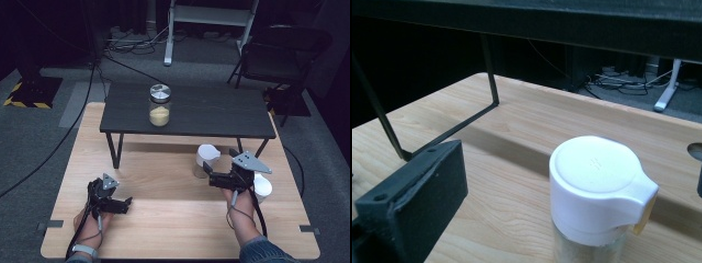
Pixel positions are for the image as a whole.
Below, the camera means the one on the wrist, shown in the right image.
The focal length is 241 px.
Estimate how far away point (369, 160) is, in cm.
34.9
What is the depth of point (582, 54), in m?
1.929
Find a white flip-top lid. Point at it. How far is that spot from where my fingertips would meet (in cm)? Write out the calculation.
Where the fingertips would meet: at (577, 148), depth ~ 11.2 cm
White flip-top lid: at (596, 184), depth ~ 13.9 cm
Ahead = object depth - fingertip depth = 13.9 - 11.2 = 2.7 cm
Right of the fingertips ~ 1.3 cm
Down from the fingertips ~ 2.3 cm
Distance = sqrt(ahead**2 + right**2 + down**2) = sqrt(2.7**2 + 1.3**2 + 2.3**2) = 3.8 cm
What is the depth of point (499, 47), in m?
1.769
